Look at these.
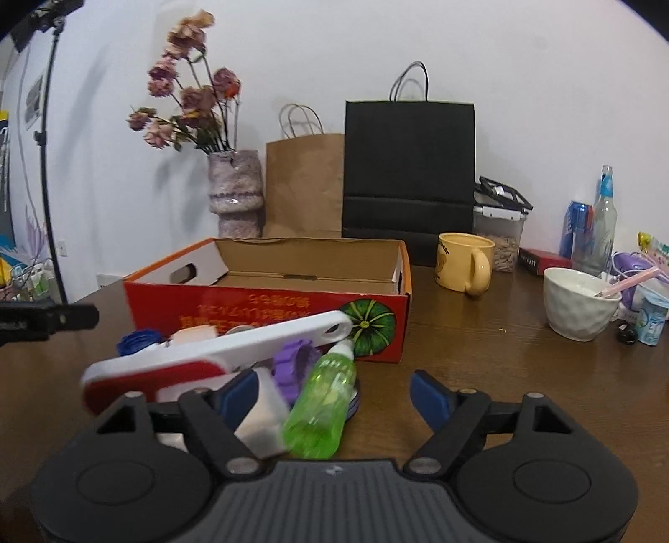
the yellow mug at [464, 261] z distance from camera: 0.44m.
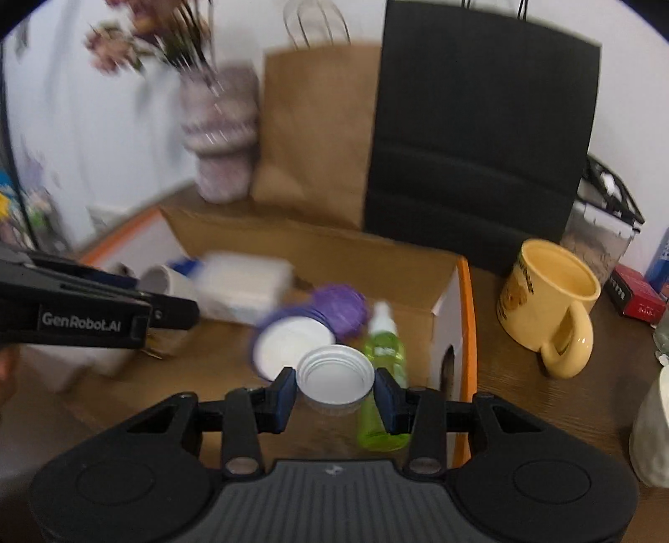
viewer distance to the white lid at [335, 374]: 0.15m.
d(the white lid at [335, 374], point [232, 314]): 0.15m.
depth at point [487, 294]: 0.33m.
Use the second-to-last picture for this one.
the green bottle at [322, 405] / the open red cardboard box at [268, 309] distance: 0.14m.
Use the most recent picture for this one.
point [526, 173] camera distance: 0.28m.
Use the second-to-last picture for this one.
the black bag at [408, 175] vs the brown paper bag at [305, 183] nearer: The black bag.
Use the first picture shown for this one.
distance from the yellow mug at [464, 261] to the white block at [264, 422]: 0.38m.
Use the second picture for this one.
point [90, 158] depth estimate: 0.76m.
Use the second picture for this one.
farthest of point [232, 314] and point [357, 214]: Point [357, 214].
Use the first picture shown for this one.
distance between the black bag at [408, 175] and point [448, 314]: 0.29m.
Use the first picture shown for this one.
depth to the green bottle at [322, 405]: 0.17m.
